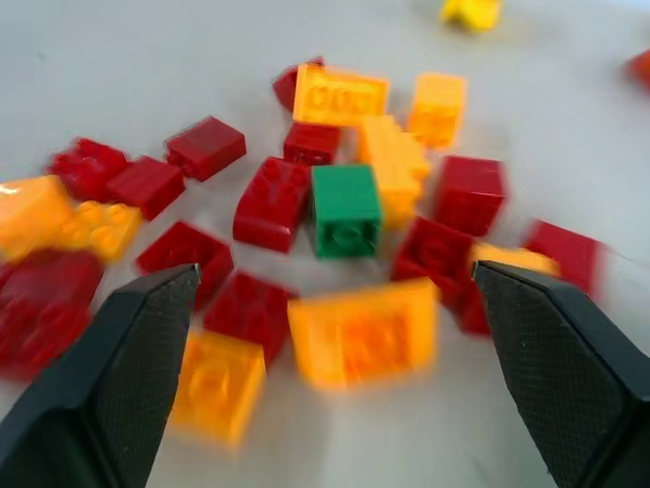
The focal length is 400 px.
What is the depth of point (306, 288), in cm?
17.8
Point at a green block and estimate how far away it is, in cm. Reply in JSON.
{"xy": [348, 218], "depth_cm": 16.8}
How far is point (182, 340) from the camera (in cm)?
9.0
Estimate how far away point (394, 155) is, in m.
0.199
